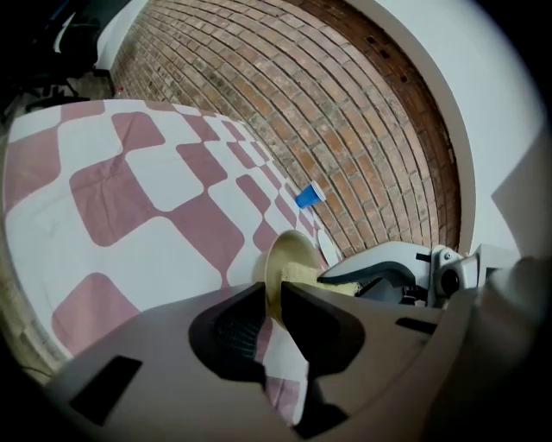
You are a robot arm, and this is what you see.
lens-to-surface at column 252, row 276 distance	158 millimeters.
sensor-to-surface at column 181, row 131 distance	169 millimeters.
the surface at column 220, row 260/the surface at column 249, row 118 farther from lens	The surface at column 249, row 118.
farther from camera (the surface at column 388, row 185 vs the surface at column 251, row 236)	The surface at column 388, row 185.
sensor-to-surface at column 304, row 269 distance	132 millimeters.
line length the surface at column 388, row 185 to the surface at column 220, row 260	627 millimeters.
